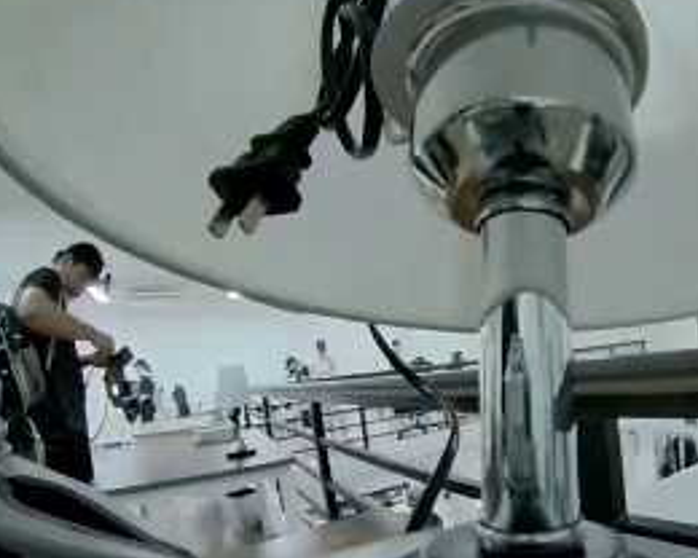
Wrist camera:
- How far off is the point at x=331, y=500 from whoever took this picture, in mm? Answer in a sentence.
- The point at x=331, y=500 sits 1688 mm from the camera.
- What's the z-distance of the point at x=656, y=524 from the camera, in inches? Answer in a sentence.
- The estimated depth of the point at x=656, y=524 from the camera is 13.6 in.
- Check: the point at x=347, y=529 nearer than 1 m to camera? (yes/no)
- Yes
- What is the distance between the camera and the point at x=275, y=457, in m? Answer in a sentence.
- The point at x=275, y=457 appears at a camera distance of 1.696 m.
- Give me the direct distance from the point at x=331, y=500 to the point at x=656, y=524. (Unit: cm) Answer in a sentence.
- Going straight from the point at x=331, y=500 to the point at x=656, y=524 covers 156.0 cm.
